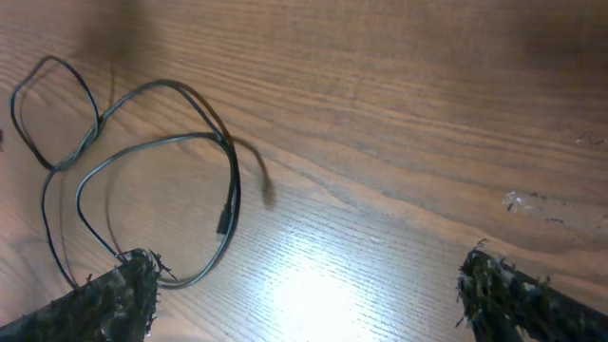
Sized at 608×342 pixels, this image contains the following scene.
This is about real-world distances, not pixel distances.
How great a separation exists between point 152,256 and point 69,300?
0.323 metres

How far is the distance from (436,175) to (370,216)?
0.061m

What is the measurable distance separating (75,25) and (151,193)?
0.251m

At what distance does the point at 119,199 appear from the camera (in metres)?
0.372

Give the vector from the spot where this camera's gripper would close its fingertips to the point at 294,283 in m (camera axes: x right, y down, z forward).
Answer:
(-0.006, 0.071, 0.190)

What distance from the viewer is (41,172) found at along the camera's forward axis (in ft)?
1.416

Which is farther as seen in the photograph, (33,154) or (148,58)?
(33,154)

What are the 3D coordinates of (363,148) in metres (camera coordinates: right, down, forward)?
(0.052, -0.017, 0.258)

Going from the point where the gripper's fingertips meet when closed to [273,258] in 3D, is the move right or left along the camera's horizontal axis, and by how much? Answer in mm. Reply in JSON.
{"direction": "left", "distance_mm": 26}

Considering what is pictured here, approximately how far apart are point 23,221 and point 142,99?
293 mm

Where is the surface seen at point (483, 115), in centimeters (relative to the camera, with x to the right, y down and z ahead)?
(13.3, -4.0, 22.4)

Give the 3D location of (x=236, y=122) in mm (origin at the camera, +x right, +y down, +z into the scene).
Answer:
(-64, -47, 306)

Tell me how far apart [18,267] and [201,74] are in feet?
1.398

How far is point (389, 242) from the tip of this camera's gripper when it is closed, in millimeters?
175

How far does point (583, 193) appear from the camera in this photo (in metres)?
0.203

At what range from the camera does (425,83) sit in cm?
23.9

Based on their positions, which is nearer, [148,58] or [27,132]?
[148,58]

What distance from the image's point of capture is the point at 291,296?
0.942 feet

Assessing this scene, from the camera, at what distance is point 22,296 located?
0.455 metres

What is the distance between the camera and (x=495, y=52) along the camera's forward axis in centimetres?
22.1

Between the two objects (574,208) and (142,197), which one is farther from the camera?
(142,197)

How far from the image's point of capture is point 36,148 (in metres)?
0.434

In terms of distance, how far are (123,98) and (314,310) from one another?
31.9 centimetres

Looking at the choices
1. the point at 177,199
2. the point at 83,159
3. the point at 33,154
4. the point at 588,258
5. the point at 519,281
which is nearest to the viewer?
the point at 519,281

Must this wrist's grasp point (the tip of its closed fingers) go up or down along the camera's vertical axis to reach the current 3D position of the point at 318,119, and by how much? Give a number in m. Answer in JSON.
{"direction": "up", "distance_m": 0.079}

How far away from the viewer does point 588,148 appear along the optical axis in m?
0.202

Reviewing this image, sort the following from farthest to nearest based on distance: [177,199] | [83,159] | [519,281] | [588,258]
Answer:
[83,159], [177,199], [588,258], [519,281]
